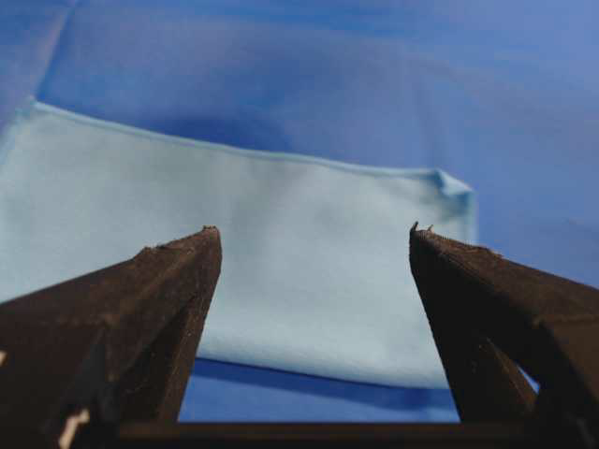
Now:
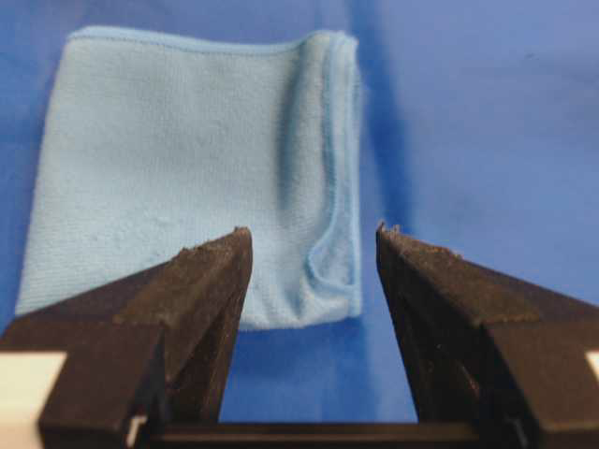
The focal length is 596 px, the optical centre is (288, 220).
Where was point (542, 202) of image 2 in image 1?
hidden
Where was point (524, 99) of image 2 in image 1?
[567, 261]
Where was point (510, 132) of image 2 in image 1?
hidden
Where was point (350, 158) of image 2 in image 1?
hidden
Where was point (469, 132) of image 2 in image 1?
hidden
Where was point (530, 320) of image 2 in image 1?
on the gripper
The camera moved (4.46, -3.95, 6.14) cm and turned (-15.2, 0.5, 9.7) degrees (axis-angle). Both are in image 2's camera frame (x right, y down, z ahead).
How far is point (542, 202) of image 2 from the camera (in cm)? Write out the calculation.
Same point in image 1: hidden, so can't triangulate
Depth by eye ≈ 27.5 cm
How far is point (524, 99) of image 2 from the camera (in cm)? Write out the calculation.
Same point in image 1: (567, 261)
Lens distortion: small
Without the rotation = (567, 261) rotated by (15.2, -0.5, -9.7) degrees = (558, 53)
Shift in y = 53 − 99 = -46 px
Pixels from centre = 53 − 220 = -167 px
Depth = (focal length × move down − pixels from centre × move ahead) ÷ shift = (596 × (-3.95) − (-167) × 6.14) ÷ (-46) = (-2354.2 − (-1025.38)) ÷ (-46) = -1328.82 ÷ (-46) = 28.9 cm
